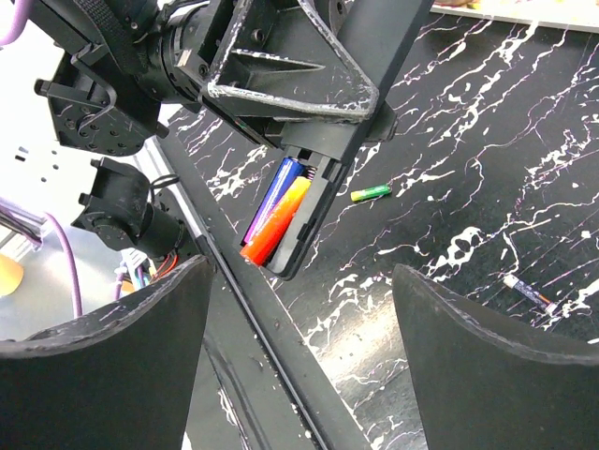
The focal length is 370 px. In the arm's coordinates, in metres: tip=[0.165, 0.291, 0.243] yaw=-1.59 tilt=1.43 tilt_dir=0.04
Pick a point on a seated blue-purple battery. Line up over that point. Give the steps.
Seated blue-purple battery: pixel (290, 169)
Going straight down, the gripper lands at: (414, 370)
Offset right in the image ≈ 0.002 m
Offset up in the image ≈ 0.047 m
Image right, in the arm's axes = (cos(yaw), sin(yaw)) = (cos(-1.59), sin(-1.59)) = (-0.019, -1.000)
Image up, in the arm's axes = (-sin(yaw), cos(yaw)) = (1.000, -0.019)
Move = offset right · image right + offset up · image up = 0.002 · (-0.019, -1.000) + 0.047 · (1.000, -0.019) = (0.047, -0.003) m
New position = tip + move = (0.165, 0.291) + (0.047, -0.003) = (0.212, 0.288) m
Length of the move = √(0.047² + (-0.003)²) = 0.047 m
Lined up already (within 0.02 m)? 0.047 ≥ 0.02, so no
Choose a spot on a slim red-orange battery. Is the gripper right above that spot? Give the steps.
Slim red-orange battery: pixel (258, 248)
Going straight down, the gripper lands at: (414, 370)
Offset right in the image ≈ -0.015 m
Offset up in the image ≈ 0.013 m
Image right, in the arm's axes = (cos(yaw), sin(yaw)) = (cos(-1.59), sin(-1.59)) = (-0.019, -1.000)
Image up, in the arm's axes = (-sin(yaw), cos(yaw)) = (1.000, -0.019)
Move = offset right · image right + offset up · image up = -0.015 · (-0.019, -1.000) + 0.013 · (1.000, -0.019) = (0.013, 0.015) m
New position = tip + move = (0.165, 0.291) + (0.013, 0.015) = (0.178, 0.306) m
Length of the move = √(0.013² + 0.015²) = 0.01985 m
Lined up (within 0.02 m)? 0.01985 < 0.02, so yes
